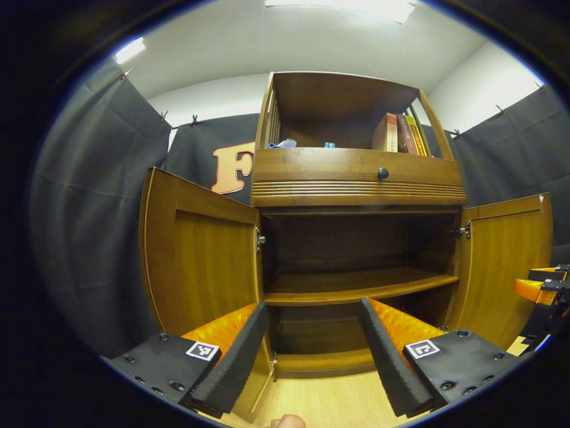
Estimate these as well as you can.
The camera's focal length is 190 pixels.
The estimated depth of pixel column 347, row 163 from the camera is 15.9 inches.
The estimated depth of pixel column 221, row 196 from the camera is 10.0 inches.
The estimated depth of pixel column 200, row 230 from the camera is 8.3 inches.
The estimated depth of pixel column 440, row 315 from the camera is 15.0 inches.
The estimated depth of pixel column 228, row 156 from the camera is 40.5 inches.
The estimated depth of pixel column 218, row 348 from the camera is 2.8 inches.
